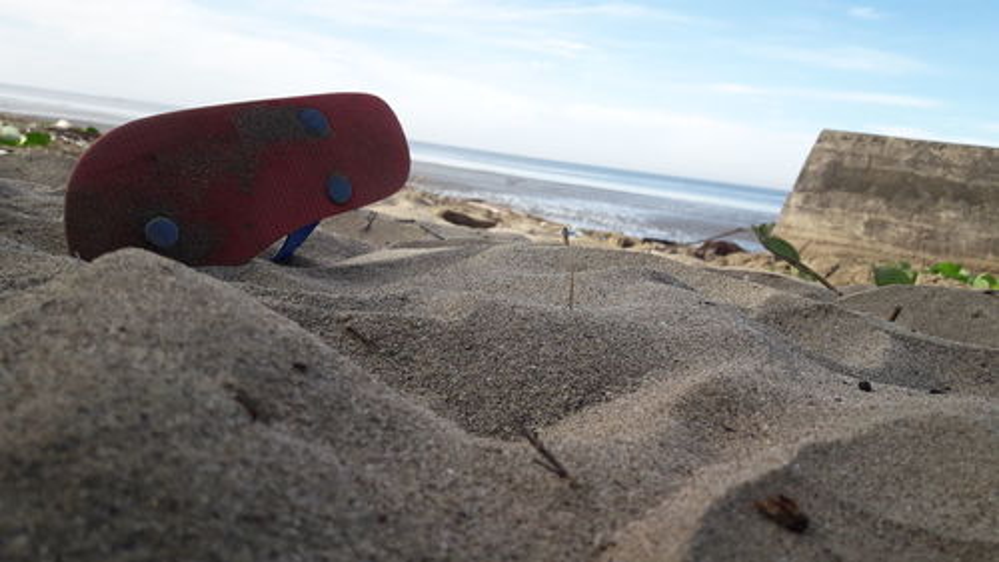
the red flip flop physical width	11.7 cm
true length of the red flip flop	26.2 cm
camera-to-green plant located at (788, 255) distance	123.7 cm
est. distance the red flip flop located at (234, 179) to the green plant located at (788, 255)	52.3 cm
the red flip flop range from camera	100.7 cm
